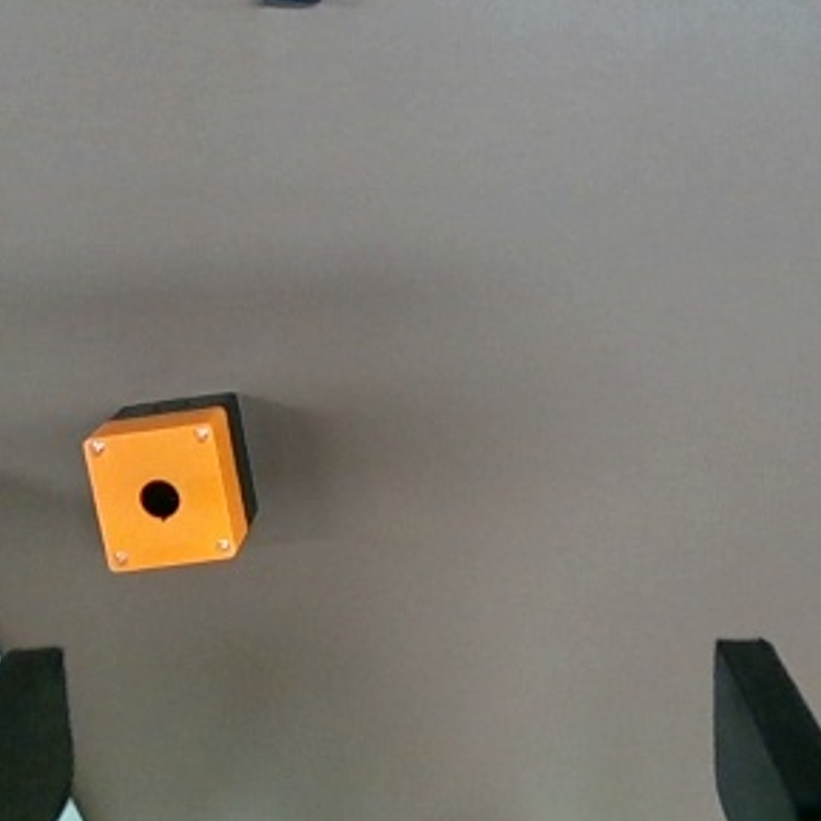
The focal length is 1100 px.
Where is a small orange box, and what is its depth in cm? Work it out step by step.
Location: (169, 458)
Edge pixels: (95, 497), (249, 470)
Size in pixels = √((249 - 95)² + (497 - 470)²) = 156 px
Actual size ≈ 8.5 cm
Distance from the camera = focal length · actual size / size in pixels = 1100 · 8.5 / 156 = 59.9 cm
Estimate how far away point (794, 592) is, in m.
0.670
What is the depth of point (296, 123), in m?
0.626
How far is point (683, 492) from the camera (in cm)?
66.0
